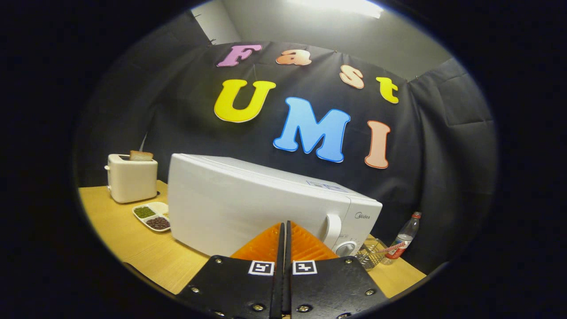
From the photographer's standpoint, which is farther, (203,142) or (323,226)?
(203,142)

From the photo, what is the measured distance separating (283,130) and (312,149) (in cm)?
15.9

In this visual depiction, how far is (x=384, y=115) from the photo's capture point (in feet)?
2.13

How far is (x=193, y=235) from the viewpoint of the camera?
0.612 feet

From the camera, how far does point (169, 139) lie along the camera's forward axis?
58.5 cm

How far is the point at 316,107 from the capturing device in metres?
0.63

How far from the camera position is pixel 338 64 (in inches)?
26.87

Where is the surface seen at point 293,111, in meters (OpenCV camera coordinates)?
(0.026, -0.284, 0.627)

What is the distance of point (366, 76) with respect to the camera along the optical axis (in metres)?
0.69

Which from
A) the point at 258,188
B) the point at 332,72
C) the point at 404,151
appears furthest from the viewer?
the point at 332,72

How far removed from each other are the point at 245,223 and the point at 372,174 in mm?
622

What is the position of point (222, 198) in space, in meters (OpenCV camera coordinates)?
(-0.091, 0.052, 0.180)

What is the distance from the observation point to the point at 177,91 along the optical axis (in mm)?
584

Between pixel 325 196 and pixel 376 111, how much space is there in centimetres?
75.3

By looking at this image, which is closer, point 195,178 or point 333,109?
point 195,178

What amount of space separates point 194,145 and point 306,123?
1.803 ft

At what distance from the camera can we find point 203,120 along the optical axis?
60.9 cm
